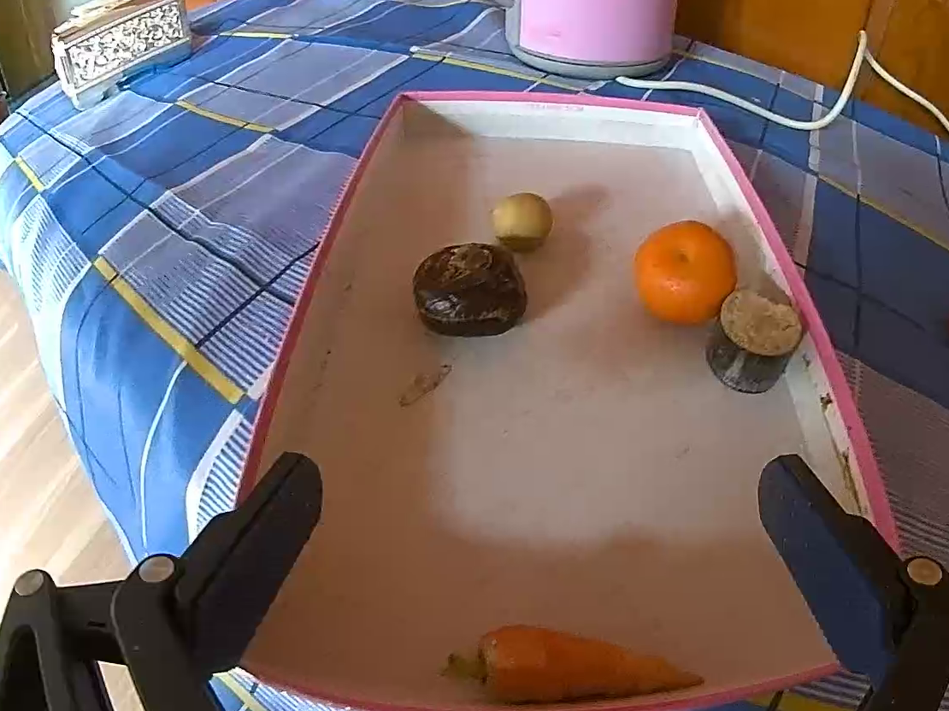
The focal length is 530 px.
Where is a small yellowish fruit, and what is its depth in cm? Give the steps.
Location: (522, 220)
Edge pixels: (494, 233), (552, 212)
Apparent size = √((552 − 494)² + (233 − 212)²) = 62 px
Real size ≈ 2.7 cm
Distance from the camera = focal length × real size ÷ apparent size = 530 × 2.7 ÷ 62 = 23.1 cm
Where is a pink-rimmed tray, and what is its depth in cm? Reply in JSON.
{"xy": [800, 286], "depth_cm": 19.5}
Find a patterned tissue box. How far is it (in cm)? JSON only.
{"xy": [120, 43], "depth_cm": 39.8}
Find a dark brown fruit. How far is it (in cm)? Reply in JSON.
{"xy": [468, 290], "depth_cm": 19.0}
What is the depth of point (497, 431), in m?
0.176
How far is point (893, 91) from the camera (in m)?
0.422
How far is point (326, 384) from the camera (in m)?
0.184
